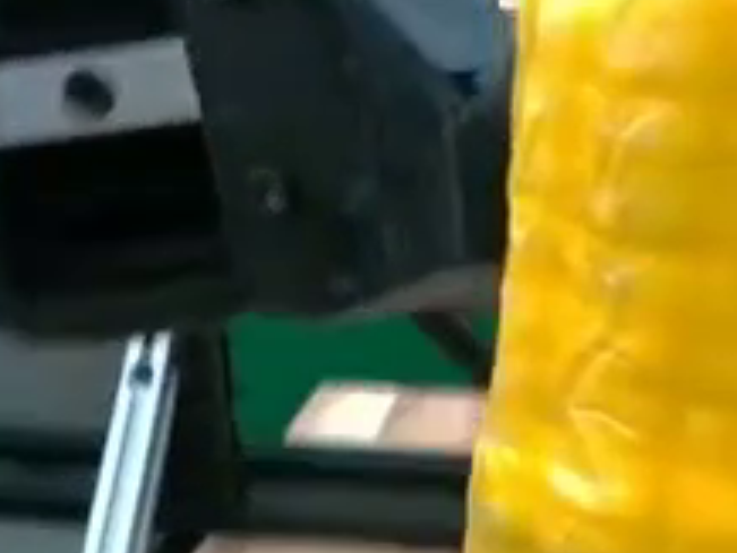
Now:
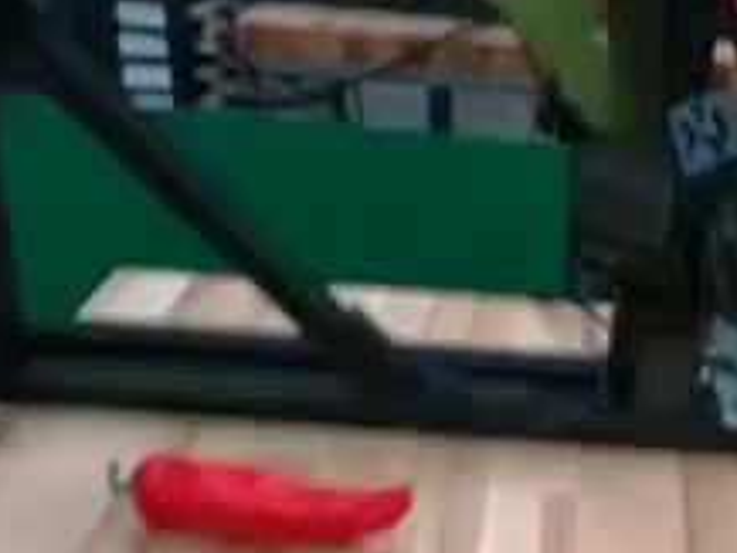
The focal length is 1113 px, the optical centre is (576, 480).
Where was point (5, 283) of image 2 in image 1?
[224, 404]
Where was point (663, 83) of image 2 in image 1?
out of view
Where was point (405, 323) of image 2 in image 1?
hidden
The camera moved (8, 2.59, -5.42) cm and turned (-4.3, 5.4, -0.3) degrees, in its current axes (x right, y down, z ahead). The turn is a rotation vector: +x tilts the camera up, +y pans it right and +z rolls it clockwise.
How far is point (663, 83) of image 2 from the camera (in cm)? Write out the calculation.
Match in image 1: out of view, so can't triangulate
Depth by eye ~ 49.1 cm
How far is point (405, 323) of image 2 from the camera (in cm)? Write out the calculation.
Match in image 1: hidden, so can't triangulate
Depth by eye ~ 71.2 cm
